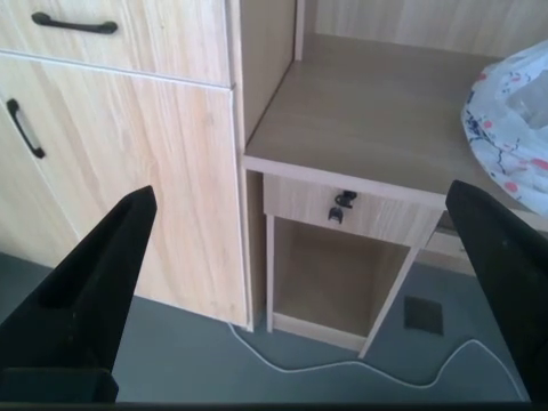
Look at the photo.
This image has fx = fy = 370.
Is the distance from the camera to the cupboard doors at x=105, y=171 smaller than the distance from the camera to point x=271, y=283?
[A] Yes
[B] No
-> [A] Yes
